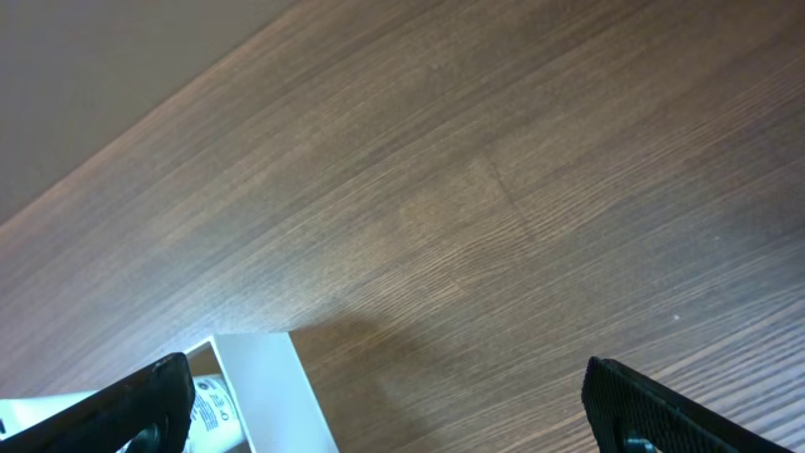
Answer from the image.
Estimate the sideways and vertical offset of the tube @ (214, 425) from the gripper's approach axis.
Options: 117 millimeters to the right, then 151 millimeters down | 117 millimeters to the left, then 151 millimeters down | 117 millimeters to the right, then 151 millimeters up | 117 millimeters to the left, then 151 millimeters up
117 millimeters to the left, then 151 millimeters down

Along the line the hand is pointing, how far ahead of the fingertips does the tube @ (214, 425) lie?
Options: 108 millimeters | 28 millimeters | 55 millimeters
108 millimeters

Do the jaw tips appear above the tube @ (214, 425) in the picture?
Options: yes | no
yes

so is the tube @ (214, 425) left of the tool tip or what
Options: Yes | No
Yes

